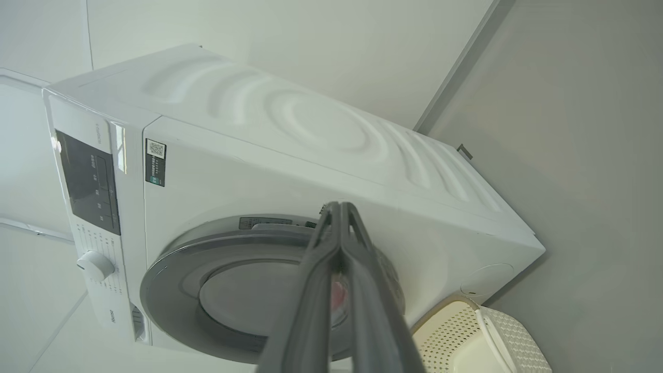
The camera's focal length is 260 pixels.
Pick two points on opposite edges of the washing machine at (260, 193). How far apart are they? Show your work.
Actual span ≈ 88.9 cm
Opposite edges: (74, 239), (452, 147)
Span in pixels = √((452 − 74)² + (239 − 147)²) = 389 px
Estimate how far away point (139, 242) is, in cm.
38.4
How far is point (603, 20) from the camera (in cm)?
48.1
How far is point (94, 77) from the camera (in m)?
0.321
